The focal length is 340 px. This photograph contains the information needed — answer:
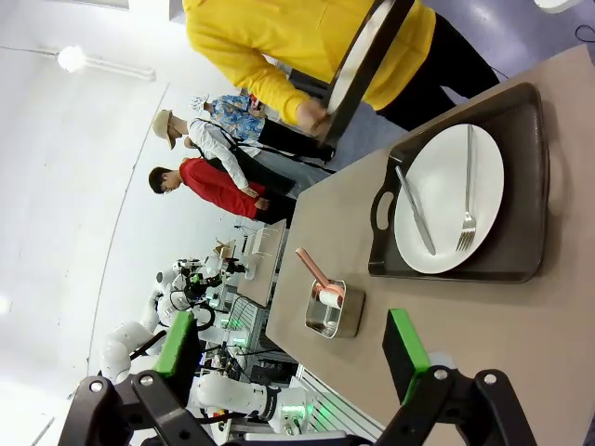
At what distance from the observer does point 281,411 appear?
1028 millimetres

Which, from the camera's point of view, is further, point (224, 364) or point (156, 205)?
point (156, 205)

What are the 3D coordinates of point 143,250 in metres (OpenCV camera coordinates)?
(-2.088, 0.291, 4.201)

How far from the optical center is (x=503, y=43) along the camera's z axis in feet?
4.706

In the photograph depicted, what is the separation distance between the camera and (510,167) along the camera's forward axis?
421 millimetres

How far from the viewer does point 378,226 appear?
0.736 meters

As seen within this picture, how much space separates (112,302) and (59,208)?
144.0 centimetres

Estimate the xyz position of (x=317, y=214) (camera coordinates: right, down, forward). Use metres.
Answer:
(0.060, -0.048, 1.126)

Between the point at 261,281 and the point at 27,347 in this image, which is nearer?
the point at 261,281

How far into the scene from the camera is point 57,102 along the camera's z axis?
3.604 metres

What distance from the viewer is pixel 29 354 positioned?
3319 millimetres

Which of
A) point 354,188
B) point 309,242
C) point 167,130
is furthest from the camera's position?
point 167,130

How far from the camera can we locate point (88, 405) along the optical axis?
2.88 inches

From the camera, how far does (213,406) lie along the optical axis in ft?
3.069

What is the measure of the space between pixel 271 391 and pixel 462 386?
110.5cm

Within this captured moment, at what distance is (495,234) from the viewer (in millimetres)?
421

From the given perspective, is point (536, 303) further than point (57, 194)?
No

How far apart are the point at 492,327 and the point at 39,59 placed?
572.3 cm

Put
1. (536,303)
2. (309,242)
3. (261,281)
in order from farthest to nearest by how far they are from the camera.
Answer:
(261,281) → (309,242) → (536,303)

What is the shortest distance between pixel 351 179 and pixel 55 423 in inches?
165.71

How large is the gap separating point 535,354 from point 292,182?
2.013m

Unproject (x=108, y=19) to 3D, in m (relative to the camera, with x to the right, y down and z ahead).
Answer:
(-2.349, -2.577, 3.102)

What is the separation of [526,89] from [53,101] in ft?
16.981
